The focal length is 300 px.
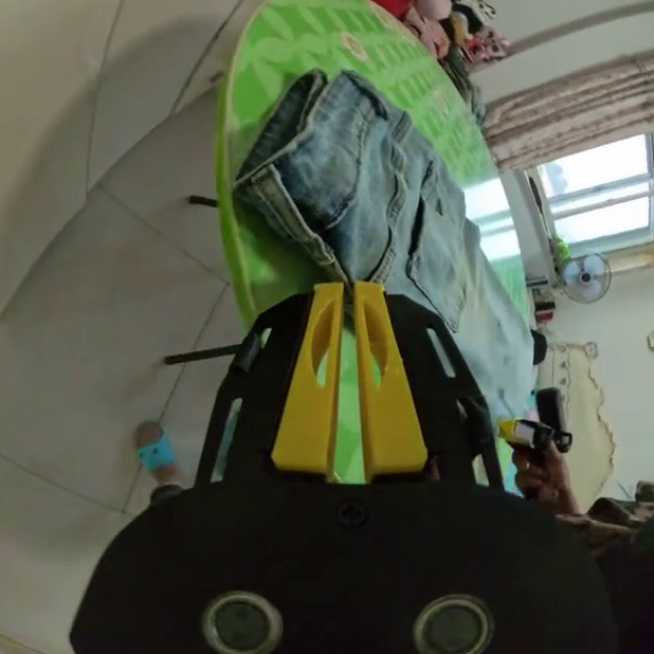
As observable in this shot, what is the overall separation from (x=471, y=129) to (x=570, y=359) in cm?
324.4

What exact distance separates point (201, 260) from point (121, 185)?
0.413m

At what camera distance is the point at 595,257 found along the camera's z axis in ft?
6.938

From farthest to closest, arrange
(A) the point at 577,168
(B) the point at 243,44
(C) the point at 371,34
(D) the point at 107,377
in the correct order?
1. (A) the point at 577,168
2. (D) the point at 107,377
3. (C) the point at 371,34
4. (B) the point at 243,44

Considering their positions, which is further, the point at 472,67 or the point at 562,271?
the point at 562,271

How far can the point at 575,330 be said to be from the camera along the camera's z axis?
2.798 m

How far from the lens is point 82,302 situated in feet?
2.444

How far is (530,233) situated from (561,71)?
1.663m

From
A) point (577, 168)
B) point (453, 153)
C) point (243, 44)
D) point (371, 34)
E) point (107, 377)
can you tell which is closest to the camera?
point (243, 44)

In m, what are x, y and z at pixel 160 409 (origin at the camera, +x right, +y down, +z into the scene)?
(-0.572, 0.295, 0.927)

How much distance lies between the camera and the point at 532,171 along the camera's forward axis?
6.907 ft

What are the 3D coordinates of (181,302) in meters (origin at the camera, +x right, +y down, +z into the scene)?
(-0.526, -0.078, 1.002)

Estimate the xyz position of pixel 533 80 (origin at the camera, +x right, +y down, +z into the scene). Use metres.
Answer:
(1.459, -1.665, 1.283)

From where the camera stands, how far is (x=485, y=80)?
1.446 meters

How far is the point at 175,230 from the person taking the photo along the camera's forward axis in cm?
97.8

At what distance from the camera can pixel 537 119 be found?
142.0 cm

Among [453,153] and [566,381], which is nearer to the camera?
[453,153]

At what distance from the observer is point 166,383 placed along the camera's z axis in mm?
953

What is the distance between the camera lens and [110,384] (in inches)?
31.75

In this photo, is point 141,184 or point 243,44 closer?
point 243,44

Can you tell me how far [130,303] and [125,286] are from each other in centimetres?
5.9

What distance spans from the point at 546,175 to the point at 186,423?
3505 mm

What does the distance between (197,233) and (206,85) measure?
65.8 centimetres
